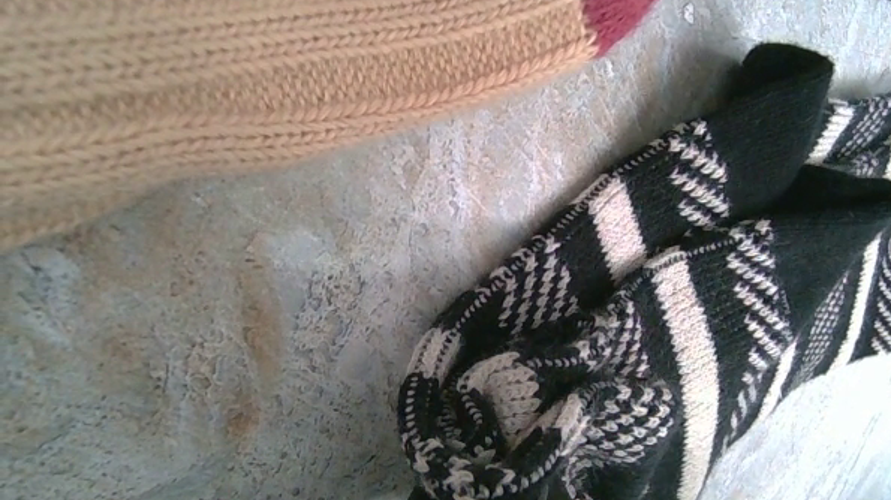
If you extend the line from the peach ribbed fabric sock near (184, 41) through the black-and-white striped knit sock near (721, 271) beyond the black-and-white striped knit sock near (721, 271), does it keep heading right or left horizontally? right
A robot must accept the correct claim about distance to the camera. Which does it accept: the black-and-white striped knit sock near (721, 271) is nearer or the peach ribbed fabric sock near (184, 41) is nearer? the peach ribbed fabric sock is nearer
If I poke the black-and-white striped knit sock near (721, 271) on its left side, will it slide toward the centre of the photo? no
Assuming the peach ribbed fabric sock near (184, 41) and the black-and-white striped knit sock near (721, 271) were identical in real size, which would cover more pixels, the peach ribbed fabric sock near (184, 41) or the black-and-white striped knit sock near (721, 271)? the peach ribbed fabric sock
